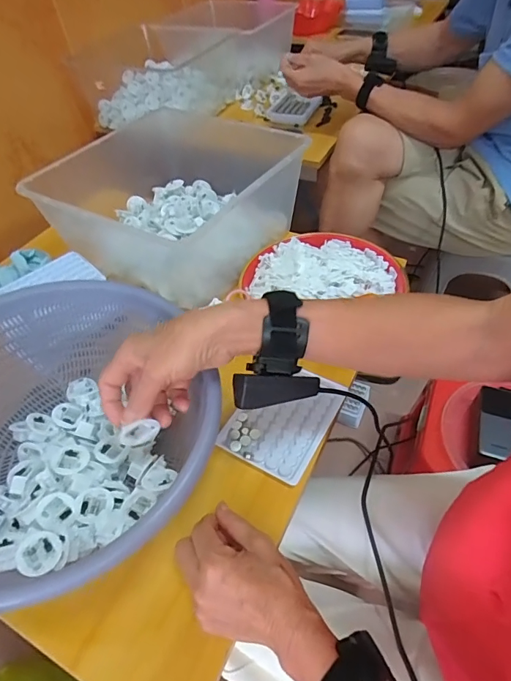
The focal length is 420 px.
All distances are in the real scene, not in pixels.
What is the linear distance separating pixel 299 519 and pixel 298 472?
87 millimetres

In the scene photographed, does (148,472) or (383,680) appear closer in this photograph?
(383,680)

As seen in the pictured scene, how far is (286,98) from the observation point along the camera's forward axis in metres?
1.00

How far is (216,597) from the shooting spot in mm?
312

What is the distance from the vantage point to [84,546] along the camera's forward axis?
36.1 cm

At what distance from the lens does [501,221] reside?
83.8cm

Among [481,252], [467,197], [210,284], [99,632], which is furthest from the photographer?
[481,252]

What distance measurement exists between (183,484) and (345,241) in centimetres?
44.3

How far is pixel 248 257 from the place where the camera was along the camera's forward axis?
0.63 metres

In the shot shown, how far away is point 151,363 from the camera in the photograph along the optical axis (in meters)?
0.33

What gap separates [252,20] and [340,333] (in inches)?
48.52

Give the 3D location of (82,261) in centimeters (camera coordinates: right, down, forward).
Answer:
(-22.4, -10.3, 55.6)

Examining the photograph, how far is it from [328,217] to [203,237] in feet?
1.40

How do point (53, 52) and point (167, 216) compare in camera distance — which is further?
point (53, 52)

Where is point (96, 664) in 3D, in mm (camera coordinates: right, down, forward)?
(-123, 252, 333)

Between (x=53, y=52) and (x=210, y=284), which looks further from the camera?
(x=53, y=52)

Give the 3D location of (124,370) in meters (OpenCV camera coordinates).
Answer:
(-0.106, 0.024, 0.349)

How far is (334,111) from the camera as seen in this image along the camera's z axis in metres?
1.01

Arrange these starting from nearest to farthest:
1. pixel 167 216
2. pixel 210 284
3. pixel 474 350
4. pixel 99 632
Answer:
1. pixel 474 350
2. pixel 99 632
3. pixel 210 284
4. pixel 167 216

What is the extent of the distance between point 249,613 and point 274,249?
455 mm

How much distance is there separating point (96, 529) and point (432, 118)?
0.82 metres

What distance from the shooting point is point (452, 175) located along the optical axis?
0.84 metres

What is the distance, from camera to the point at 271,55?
109.3cm
